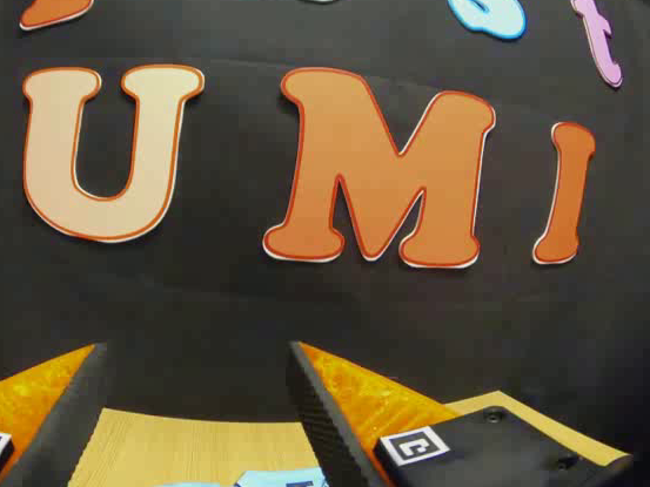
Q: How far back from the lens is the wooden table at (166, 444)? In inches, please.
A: 19.7
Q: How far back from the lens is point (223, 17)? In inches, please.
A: 18.8
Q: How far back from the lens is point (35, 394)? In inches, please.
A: 3.4
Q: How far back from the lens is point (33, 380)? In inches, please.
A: 3.7
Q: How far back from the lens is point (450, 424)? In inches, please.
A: 3.6
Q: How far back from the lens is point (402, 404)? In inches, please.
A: 4.5
